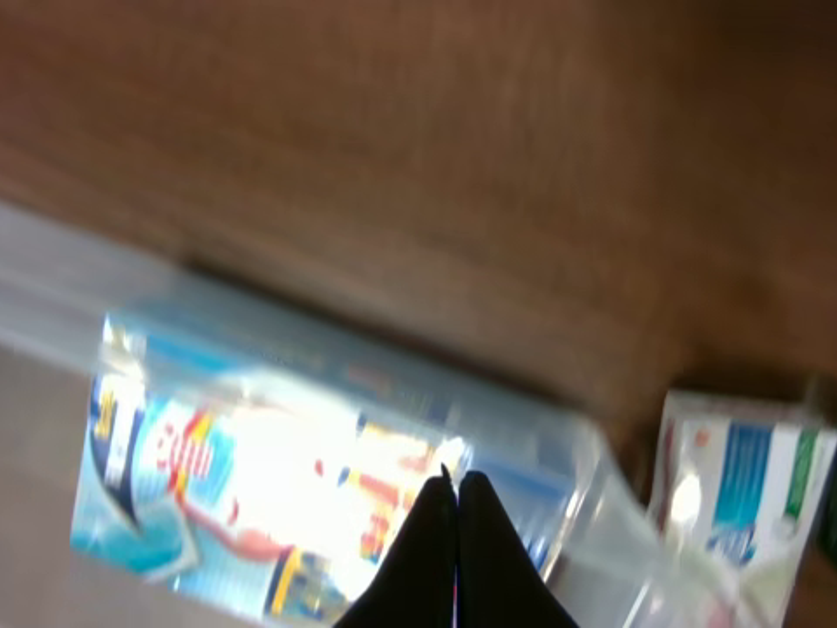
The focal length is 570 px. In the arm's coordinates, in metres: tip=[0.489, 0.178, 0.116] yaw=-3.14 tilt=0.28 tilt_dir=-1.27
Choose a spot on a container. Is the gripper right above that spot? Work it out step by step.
Container: pixel (20, 286)
Going straight down, the gripper lands at: (484, 349)
Gap right in the image ≈ -0.195 m
Gap up in the image ≈ 0.021 m
Image right, in the arm's axes = (cos(yaw), sin(yaw)) = (cos(-3.14), sin(-3.14)) = (-1.000, -0.002)
Image up, in the arm's axes = (-sin(yaw), cos(yaw)) = (0.002, -1.000)
Move = gap right * image right + gap up * image up = -0.195 * (-1.000, -0.002) + 0.021 * (0.002, -1.000) = (0.195, -0.021) m
Goal = tip + move = (0.489, 0.178) + (0.195, -0.021) = (0.684, 0.157) m
Length of the move = sqrt(0.195^2 + (-0.021)^2) = 0.196 m
Lined up (within 0.02 m)? 0.196 >= 0.02, so no
